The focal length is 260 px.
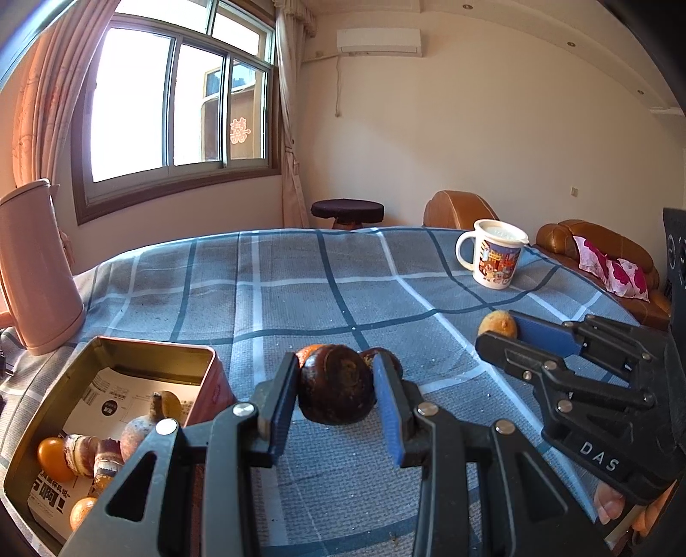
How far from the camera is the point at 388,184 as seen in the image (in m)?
2.27

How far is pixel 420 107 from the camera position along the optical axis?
184.3cm

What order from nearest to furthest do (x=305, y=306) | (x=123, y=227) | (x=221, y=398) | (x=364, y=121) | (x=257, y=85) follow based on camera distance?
(x=221, y=398)
(x=305, y=306)
(x=123, y=227)
(x=257, y=85)
(x=364, y=121)

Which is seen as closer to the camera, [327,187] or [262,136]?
[262,136]

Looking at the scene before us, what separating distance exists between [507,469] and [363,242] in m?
0.40

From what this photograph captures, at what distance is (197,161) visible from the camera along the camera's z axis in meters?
1.30

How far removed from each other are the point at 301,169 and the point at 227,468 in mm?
2685

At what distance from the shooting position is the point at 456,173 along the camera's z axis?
2036 millimetres

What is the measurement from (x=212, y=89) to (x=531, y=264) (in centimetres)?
196.3

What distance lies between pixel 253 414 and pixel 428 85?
267.2 cm

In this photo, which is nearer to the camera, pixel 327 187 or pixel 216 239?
pixel 216 239

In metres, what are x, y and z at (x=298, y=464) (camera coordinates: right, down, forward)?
(-0.024, 0.110, 0.141)

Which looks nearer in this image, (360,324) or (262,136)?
(360,324)

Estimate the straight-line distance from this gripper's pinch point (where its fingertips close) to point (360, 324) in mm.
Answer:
163

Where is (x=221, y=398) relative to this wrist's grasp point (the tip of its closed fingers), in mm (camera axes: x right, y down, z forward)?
(-82, 41, 34)

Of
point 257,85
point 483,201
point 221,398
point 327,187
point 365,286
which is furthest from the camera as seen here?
point 327,187

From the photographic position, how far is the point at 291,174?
2.17 m

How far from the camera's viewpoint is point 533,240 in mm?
2060

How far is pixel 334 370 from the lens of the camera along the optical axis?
0.357 feet

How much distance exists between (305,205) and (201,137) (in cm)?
134.3

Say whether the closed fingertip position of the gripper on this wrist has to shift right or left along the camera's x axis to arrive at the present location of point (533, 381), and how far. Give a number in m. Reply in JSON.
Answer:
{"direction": "right", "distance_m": 0.095}

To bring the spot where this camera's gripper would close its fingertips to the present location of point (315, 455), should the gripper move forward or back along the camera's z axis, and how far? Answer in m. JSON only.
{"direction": "forward", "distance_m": 0.019}

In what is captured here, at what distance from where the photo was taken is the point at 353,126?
2.09 meters

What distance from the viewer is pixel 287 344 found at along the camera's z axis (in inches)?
9.82

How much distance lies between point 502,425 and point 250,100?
247.7 centimetres

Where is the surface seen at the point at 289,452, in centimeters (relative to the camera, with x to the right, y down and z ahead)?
(-3.1, 10.6, 15.0)

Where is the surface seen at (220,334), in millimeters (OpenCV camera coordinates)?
(-126, 45, 264)
